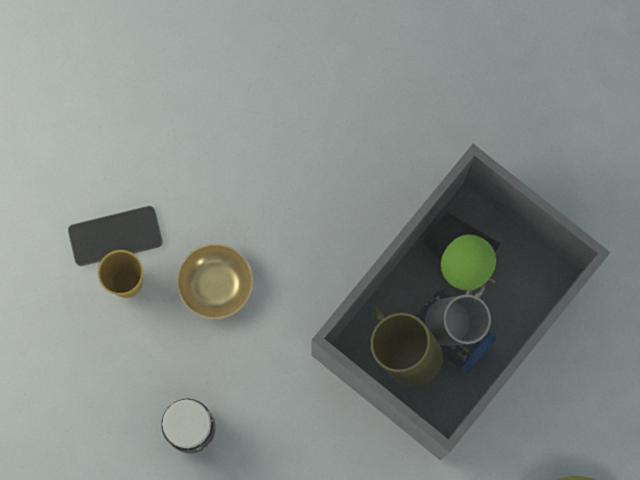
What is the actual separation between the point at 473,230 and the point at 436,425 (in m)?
0.310

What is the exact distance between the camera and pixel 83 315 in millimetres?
3204

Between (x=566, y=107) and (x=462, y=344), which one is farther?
(x=566, y=107)

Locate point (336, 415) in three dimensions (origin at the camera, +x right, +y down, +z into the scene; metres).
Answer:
(0.026, 0.275, 3.180)

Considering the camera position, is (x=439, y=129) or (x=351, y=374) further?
(x=439, y=129)

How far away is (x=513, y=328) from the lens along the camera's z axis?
126.01 inches

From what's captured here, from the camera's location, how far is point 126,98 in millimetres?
3261

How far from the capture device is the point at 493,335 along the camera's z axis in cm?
314.4

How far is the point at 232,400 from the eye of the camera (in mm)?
3184

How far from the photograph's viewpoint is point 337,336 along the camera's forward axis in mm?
3193

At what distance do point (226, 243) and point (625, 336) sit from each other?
0.647m

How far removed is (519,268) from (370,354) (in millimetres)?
273

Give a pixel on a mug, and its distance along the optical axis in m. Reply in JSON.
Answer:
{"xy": [406, 349], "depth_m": 3.089}

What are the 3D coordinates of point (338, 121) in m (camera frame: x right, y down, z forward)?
(0.030, -0.190, 3.257)

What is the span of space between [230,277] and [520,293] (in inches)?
18.05

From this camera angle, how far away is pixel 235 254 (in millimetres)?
3194

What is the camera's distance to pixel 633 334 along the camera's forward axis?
10.508 feet
